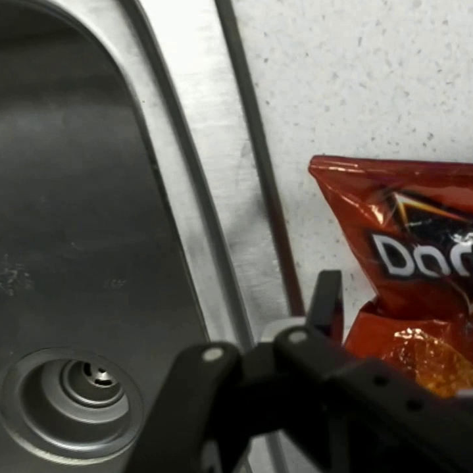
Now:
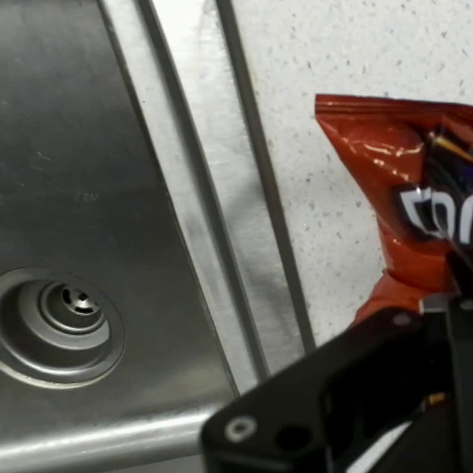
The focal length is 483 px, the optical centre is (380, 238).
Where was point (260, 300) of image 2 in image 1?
hidden
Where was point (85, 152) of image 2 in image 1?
[115, 242]
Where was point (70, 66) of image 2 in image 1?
[106, 165]
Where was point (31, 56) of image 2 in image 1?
[70, 157]
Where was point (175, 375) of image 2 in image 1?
hidden
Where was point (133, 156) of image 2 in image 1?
[160, 244]
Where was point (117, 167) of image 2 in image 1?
[144, 254]
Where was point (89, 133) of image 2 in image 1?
[120, 224]
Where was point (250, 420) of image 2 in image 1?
on the gripper
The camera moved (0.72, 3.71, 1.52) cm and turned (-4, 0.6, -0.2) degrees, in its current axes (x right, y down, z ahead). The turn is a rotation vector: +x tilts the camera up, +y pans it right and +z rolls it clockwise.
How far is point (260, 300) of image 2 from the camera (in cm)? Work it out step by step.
Match in image 1: hidden, so can't triangulate
Depth by eye ≈ 25.4 cm
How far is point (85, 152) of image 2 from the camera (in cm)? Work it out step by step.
Match in image 1: (115, 242)
Lens distortion: small
Corrected for the turn = (115, 242) rotated by (4, -0.6, 0.2) degrees = (108, 207)
Shift in y = 207 − 152 = 55 px
Pixels from centre = 207 − 238 = -31 px
Depth = (focal length × move down − pixels from centre × move ahead) ÷ shift = (483 × 3.71 − (-31) × 1.52) ÷ 55 = (1791.93 − (-47.12)) ÷ 55 = 1839.05 ÷ 55 = 33.4 cm
